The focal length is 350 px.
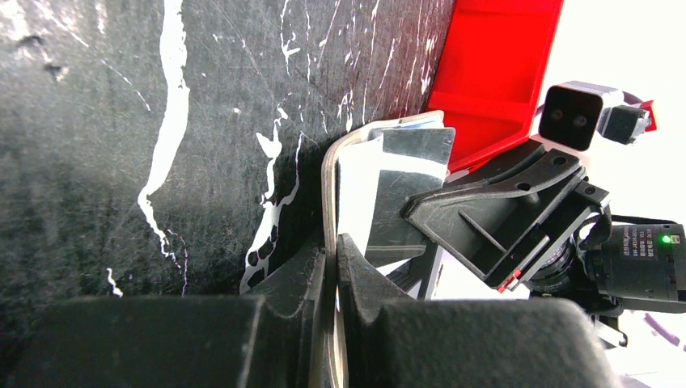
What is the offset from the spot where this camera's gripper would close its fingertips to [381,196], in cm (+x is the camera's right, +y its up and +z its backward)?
(2.7, 1.8, -4.0)

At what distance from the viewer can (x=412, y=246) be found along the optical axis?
8.57 inches

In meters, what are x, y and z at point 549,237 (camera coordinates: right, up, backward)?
(0.143, -0.027, -0.232)

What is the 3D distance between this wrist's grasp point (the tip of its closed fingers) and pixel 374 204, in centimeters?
4.6

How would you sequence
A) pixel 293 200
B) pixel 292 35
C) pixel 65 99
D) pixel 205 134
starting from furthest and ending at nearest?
pixel 293 200, pixel 292 35, pixel 205 134, pixel 65 99

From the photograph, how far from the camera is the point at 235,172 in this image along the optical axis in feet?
0.309

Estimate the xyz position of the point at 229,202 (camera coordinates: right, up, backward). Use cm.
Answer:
(-2.9, -0.1, -9.4)

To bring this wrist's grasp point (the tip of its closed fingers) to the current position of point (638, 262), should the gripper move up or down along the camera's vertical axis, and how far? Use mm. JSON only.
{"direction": "down", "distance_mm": 28}

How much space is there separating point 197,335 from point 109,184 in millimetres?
45

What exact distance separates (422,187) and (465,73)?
5.01 inches

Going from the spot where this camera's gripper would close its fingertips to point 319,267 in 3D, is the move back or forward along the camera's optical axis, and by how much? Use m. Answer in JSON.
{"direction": "back", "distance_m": 0.049}

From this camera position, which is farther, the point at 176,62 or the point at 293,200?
the point at 293,200

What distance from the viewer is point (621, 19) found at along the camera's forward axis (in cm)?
62.4

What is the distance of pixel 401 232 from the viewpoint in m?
0.208

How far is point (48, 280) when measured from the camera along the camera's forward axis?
0.189 ft

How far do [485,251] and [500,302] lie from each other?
218 mm

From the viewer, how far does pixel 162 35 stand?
0.215ft

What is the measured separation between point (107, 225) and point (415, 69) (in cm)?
20.9

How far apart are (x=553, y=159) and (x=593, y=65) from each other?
58.7 cm

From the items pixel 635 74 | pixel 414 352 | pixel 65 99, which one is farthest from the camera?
pixel 635 74

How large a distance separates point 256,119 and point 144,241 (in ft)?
0.140

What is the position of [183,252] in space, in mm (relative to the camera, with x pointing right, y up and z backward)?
(-37, -13, -83)

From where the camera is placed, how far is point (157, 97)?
68 mm

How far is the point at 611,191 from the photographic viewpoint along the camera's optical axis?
0.667 m

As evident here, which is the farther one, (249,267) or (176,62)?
(249,267)

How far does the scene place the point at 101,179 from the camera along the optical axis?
62 millimetres
